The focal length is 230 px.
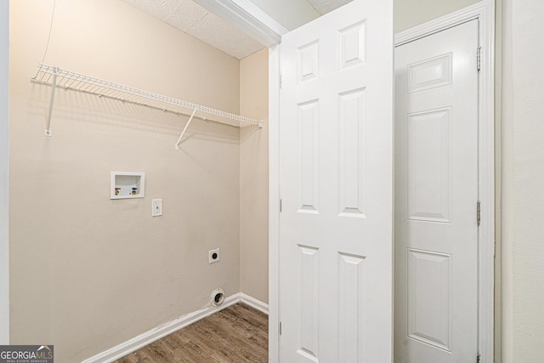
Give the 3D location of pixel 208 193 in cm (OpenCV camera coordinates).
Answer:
(-62, 12, 230)

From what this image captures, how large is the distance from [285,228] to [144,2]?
196cm

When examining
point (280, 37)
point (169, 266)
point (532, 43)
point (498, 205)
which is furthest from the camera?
point (169, 266)

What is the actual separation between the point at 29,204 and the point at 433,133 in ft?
7.94

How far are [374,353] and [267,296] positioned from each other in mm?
1385

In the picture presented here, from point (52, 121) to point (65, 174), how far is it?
0.34 metres

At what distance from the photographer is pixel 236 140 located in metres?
2.57

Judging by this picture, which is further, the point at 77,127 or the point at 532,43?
the point at 77,127

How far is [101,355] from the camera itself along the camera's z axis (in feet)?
5.37

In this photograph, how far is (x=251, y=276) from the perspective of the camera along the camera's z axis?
2.47m

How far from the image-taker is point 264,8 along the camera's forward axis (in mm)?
1363

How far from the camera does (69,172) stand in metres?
1.54

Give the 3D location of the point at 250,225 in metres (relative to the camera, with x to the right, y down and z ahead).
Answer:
(-0.23, 0.47, 2.50)

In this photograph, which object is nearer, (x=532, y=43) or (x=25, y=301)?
(x=532, y=43)

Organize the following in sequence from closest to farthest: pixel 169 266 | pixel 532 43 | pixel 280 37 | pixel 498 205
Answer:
pixel 532 43, pixel 498 205, pixel 280 37, pixel 169 266

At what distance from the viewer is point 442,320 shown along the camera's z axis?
1335mm

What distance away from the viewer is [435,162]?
1365mm

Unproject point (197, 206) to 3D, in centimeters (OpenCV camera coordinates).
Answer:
(-70, 23, 221)

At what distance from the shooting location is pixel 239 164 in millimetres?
2590

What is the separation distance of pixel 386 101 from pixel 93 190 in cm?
189

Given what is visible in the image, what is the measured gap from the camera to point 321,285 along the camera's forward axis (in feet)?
4.17

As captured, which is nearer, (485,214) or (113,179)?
(485,214)

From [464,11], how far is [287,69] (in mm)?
985
